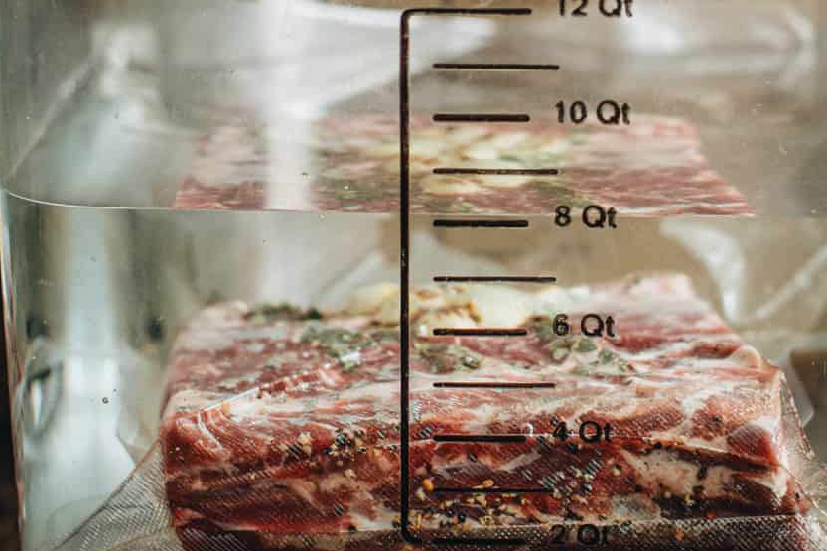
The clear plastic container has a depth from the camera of seven hundred seventeen millimetres.
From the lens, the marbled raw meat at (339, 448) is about seven hundred fifteen millimetres away.
